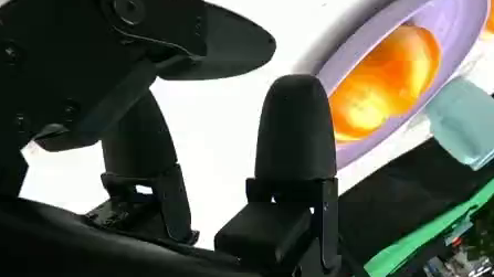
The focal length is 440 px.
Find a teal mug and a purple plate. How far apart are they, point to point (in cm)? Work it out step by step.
Teal mug: pixel (471, 123), depth ≈ 49.7 cm
Purple plate: pixel (451, 11), depth ≈ 33.2 cm
Gap in the image plane ≈ 11.3 cm
Depth gap = 49.7 − 33.2 = 16.5 cm
Distance = √(gap in the image plane² + depth gap²) = √(11.3² + 16.5²) = 20.0 cm
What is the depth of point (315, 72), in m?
0.292
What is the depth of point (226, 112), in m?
0.259
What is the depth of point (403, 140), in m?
0.605
